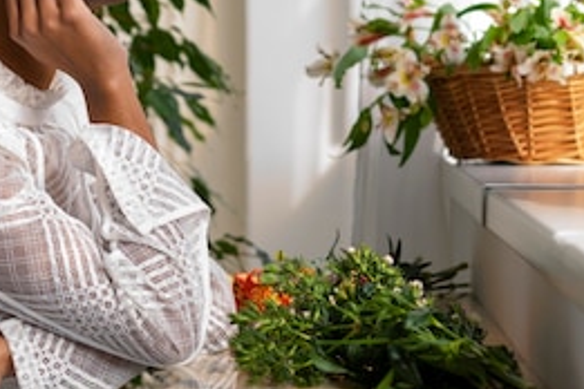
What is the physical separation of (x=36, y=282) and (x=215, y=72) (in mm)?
1669

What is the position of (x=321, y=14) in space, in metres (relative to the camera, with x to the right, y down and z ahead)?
(0.07, -0.41, 3.82)

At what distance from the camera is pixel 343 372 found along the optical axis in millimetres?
1737

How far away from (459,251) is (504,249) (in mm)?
497

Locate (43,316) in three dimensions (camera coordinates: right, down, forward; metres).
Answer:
(-0.22, 0.11, 1.52)

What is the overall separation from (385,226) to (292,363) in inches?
39.2

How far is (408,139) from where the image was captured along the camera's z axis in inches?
96.9

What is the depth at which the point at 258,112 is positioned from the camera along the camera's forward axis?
12.5 feet

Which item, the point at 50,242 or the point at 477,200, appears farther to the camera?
the point at 477,200

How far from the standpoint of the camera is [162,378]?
1738mm

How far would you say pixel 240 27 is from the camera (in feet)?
13.0

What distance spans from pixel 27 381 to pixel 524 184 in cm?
82

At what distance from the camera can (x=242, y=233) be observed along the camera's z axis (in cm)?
394

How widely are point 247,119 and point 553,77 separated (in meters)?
1.65

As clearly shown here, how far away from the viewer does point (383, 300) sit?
179 cm

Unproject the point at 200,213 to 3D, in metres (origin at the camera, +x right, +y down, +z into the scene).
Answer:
(-0.08, 0.02, 1.57)

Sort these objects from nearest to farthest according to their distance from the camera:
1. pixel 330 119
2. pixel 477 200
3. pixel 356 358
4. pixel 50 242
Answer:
pixel 50 242
pixel 356 358
pixel 477 200
pixel 330 119

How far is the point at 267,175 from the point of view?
384cm

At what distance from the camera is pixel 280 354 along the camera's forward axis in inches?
69.0

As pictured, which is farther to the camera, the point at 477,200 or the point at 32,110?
the point at 477,200

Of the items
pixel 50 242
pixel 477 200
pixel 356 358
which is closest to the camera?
pixel 50 242

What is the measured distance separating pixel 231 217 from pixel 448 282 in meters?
1.57

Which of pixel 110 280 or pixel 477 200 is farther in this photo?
pixel 477 200
